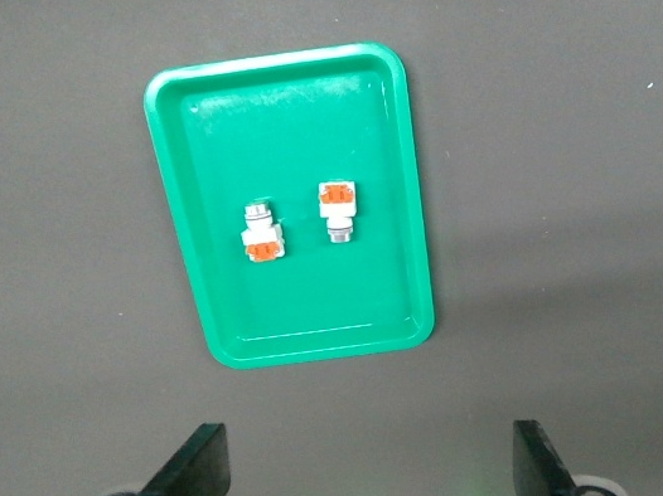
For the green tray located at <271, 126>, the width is 26 cm.
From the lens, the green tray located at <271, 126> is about 52 cm away.
